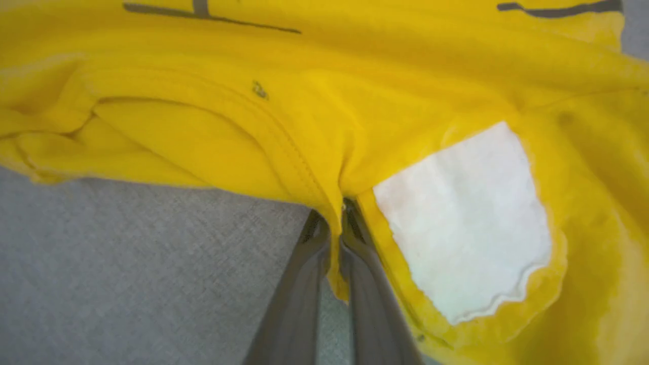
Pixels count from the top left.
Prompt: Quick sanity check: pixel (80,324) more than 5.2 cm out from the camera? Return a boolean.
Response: true

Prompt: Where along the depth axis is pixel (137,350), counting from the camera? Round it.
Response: 8 cm

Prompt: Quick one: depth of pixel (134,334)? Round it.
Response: 8 cm

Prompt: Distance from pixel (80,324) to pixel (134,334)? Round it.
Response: 2 cm

